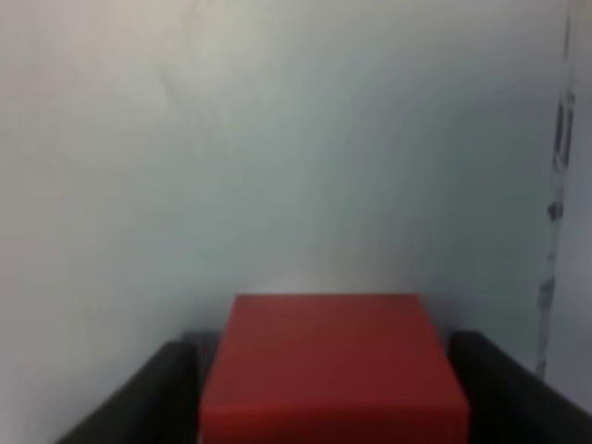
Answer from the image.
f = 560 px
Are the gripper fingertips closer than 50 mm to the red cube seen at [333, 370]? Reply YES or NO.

YES

